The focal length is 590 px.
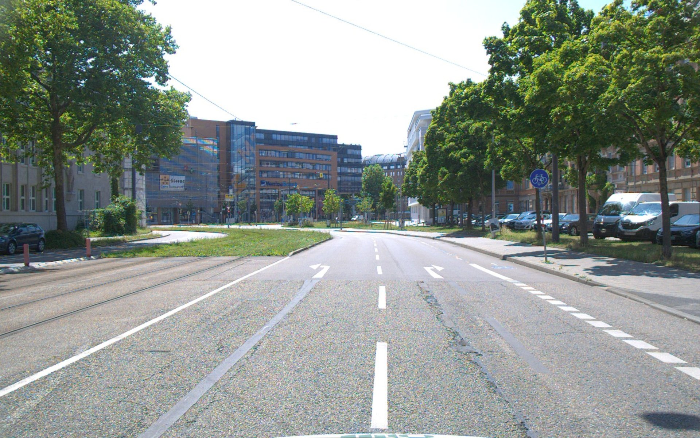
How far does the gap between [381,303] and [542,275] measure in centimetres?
751

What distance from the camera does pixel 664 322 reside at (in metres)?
8.92

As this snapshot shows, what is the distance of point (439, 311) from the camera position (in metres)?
9.54

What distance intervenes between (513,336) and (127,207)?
162ft

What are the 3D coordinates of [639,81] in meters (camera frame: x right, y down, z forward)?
(7.61, -3.43, 15.79)

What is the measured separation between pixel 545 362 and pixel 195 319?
5033 millimetres

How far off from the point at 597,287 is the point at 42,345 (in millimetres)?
11263

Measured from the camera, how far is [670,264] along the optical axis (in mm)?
16198

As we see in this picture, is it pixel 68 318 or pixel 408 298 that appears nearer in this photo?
pixel 68 318

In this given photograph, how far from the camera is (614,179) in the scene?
60.4m

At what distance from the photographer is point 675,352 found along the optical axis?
676 cm

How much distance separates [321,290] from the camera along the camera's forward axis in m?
12.0

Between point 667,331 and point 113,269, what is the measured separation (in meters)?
14.8

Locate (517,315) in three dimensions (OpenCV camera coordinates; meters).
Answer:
(2.54, 1.49, 9.26)

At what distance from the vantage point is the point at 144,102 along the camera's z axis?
1316 inches

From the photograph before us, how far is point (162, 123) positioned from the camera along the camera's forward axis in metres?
34.3

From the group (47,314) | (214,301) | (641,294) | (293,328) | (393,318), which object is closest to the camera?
(293,328)

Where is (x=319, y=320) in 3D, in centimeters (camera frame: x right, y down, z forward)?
(-52, 147, 866)

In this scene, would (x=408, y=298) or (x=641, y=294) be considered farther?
(x=641, y=294)

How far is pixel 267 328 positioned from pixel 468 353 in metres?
2.85

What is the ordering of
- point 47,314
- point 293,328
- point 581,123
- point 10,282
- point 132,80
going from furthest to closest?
point 132,80
point 581,123
point 10,282
point 47,314
point 293,328

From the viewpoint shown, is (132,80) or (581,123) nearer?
(581,123)

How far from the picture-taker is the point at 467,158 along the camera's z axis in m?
45.7
